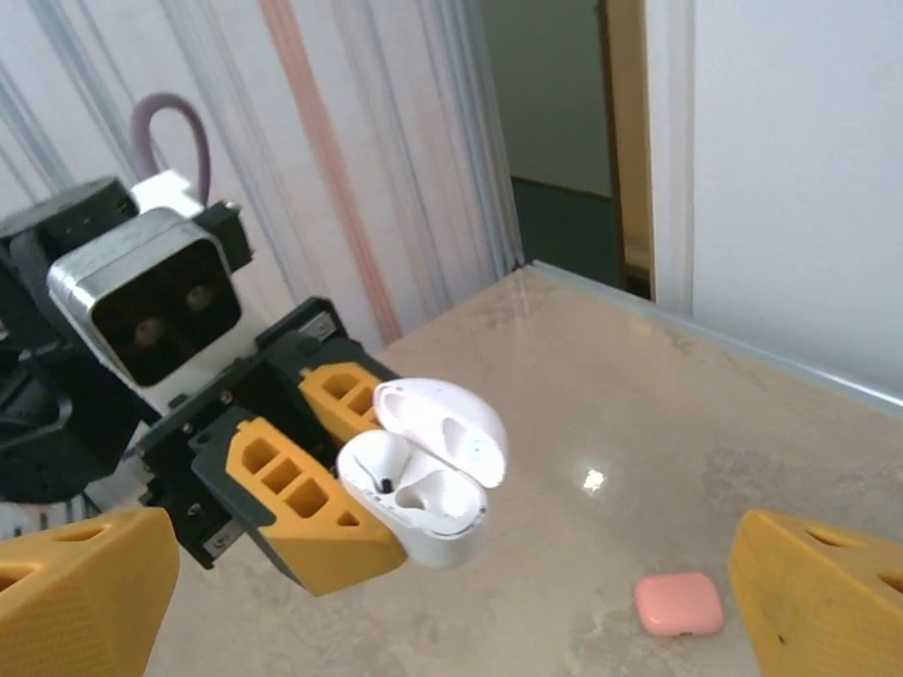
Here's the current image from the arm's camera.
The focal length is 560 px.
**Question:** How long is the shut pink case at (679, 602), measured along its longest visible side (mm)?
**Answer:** 62 mm.

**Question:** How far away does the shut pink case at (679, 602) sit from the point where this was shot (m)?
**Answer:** 0.413 m.

